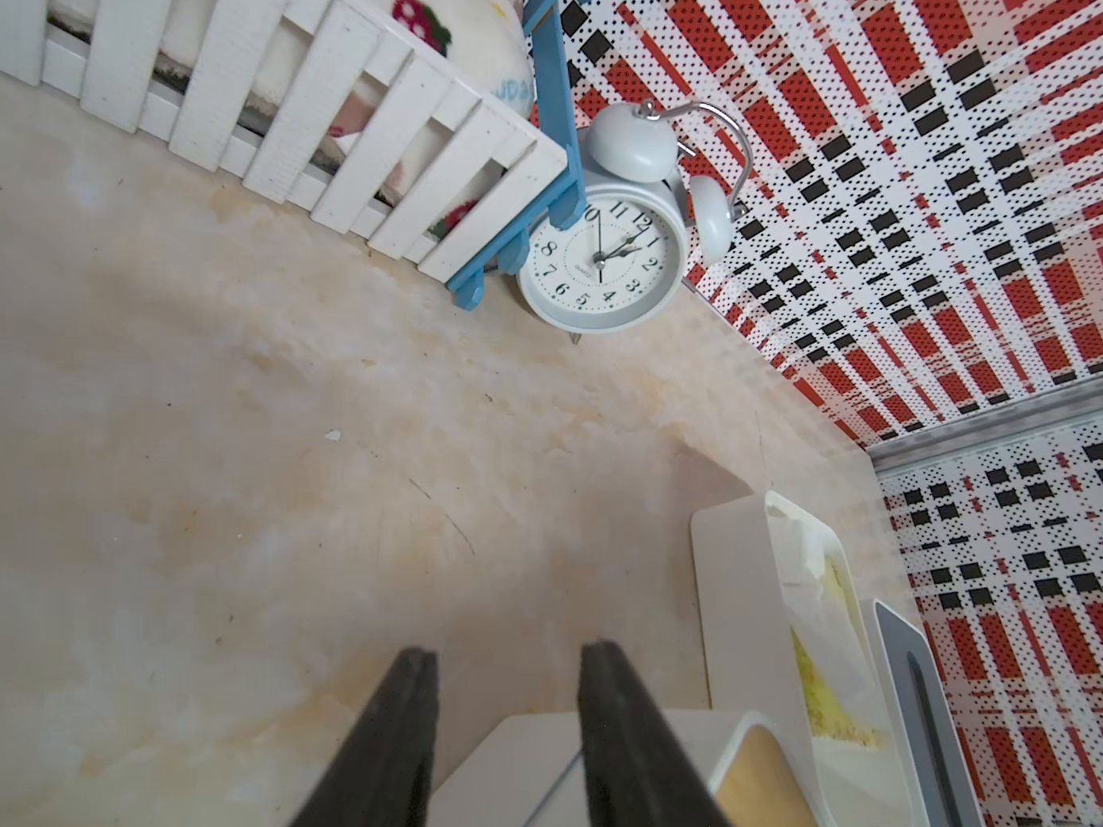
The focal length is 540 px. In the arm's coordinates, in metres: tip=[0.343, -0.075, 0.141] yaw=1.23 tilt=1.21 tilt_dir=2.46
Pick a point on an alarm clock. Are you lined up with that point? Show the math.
Alarm clock: at (599, 276)
Where the gripper would land, going straight down: (244, 721)
Error right in the image: about 0.131 m
Error up in the image: about 0.221 m
Image right, in the arm's axes = (cos(yaw), sin(yaw)) = (cos(1.23), sin(1.23)) = (0.334, 0.942)
Image up, in the arm's axes = (-sin(yaw), cos(yaw)) = (-0.942, 0.334)
Move = error right * image right + error up * image up = 0.131 * (0.334, 0.942) + 0.221 * (-0.942, 0.334) = (-0.164, 0.197) m
Target = tip + move = (0.343, -0.075) + (-0.164, 0.197) = (0.179, 0.122) m
Length of the move = sqrt((-0.164)^2 + 0.197^2) = 0.256 m
Lined up (within 0.02 m)? 0.256 >= 0.02, so no
